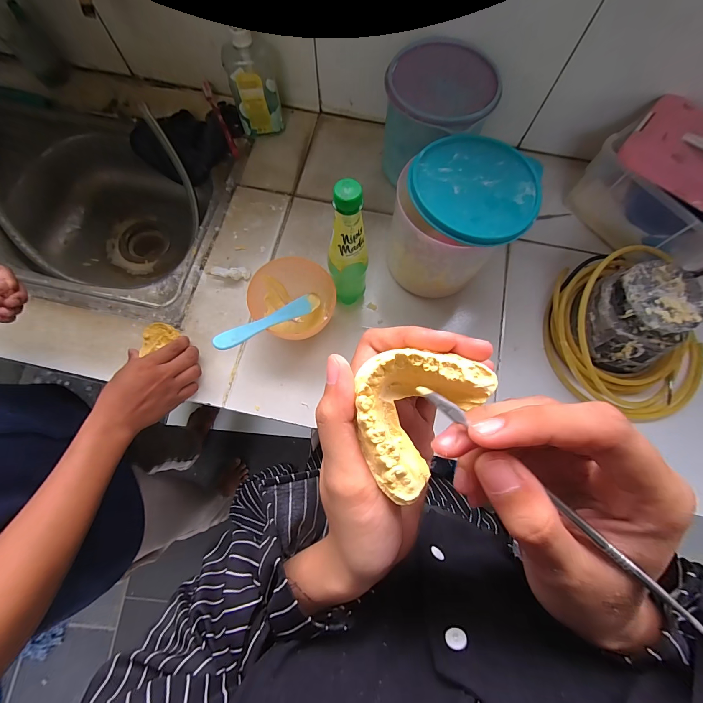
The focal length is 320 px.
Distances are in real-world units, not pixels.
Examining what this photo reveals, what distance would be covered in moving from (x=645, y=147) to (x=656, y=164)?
31 millimetres

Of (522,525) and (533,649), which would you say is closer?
(522,525)

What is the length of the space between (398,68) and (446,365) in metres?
0.532

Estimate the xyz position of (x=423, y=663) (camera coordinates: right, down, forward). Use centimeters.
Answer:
(3.8, 16.4, 16.5)

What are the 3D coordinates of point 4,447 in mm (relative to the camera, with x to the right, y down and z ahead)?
(-380, 105, 345)

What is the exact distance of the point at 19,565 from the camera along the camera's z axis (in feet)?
0.978

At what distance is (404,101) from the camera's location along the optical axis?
44.9cm

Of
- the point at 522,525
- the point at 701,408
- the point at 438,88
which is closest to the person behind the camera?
the point at 522,525

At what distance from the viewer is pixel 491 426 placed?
114mm

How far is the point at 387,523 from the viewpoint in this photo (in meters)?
0.142

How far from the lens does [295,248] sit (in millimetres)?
548

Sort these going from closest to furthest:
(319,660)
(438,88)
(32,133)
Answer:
1. (319,660)
2. (438,88)
3. (32,133)

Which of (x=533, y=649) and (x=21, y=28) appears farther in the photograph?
(x=21, y=28)

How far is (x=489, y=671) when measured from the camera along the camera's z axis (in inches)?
6.10

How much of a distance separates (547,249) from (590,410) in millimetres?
556

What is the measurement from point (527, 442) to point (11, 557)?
45.8 centimetres

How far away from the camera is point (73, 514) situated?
13.35 inches

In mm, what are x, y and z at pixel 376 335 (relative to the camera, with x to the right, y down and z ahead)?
(13, -8, 164)

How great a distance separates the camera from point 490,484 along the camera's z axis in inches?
4.70

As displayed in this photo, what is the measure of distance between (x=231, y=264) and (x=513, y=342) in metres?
0.482

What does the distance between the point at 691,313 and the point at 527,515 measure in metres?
0.485

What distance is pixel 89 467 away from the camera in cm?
36.2
